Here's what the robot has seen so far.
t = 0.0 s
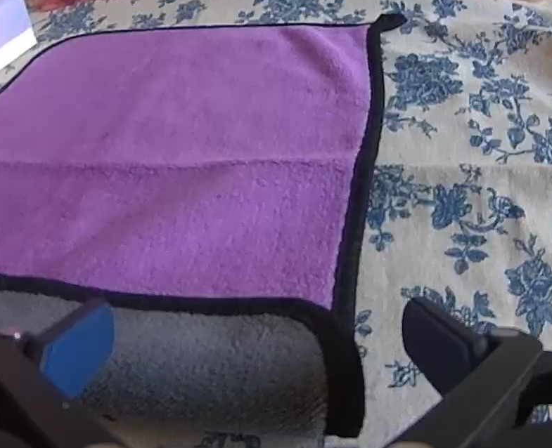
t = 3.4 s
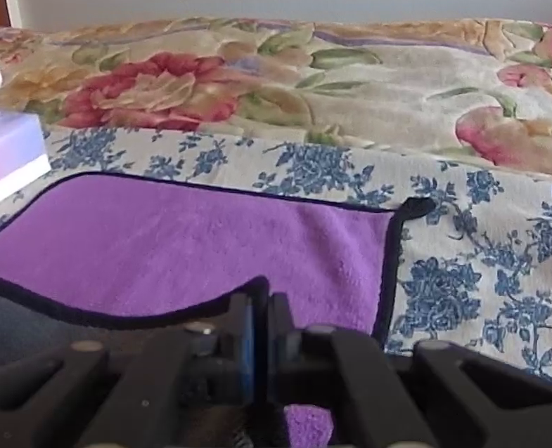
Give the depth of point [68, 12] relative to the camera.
1699 mm.

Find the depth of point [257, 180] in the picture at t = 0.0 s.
227 mm, roughly.

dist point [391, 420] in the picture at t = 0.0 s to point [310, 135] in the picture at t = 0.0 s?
Around 154 mm.

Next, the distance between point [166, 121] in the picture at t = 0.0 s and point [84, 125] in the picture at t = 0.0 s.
Roughly 53 mm.

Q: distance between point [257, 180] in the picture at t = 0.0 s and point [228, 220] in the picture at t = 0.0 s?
The distance is about 23 mm.

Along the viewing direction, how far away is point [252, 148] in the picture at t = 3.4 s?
Estimated at 431 mm.

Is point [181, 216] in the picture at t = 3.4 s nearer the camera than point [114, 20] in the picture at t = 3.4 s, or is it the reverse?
Looks like point [181, 216] in the picture at t = 3.4 s.

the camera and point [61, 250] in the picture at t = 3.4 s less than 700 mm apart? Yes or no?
Yes.

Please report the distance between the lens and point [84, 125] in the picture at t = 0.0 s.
Depth: 293 mm.

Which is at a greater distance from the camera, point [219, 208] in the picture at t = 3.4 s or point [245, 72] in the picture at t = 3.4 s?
Point [245, 72] in the picture at t = 3.4 s lies farther out.

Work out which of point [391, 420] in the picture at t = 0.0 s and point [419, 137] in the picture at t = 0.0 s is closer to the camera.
Looks like point [391, 420] in the picture at t = 0.0 s.

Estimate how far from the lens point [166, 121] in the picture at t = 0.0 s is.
Approximately 288 mm.

